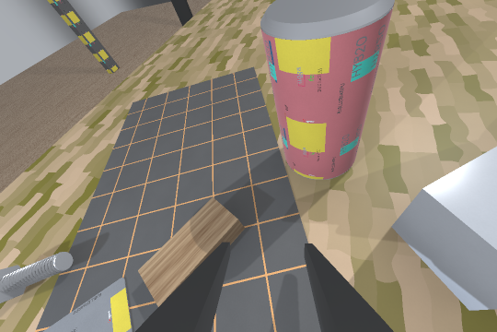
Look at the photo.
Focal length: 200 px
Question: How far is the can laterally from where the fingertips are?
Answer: right: 2.8cm

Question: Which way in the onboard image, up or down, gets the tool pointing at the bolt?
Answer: down

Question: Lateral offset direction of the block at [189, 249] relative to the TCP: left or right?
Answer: left

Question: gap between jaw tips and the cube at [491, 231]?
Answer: 10.8cm

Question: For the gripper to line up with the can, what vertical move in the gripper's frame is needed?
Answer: up: 10.1cm

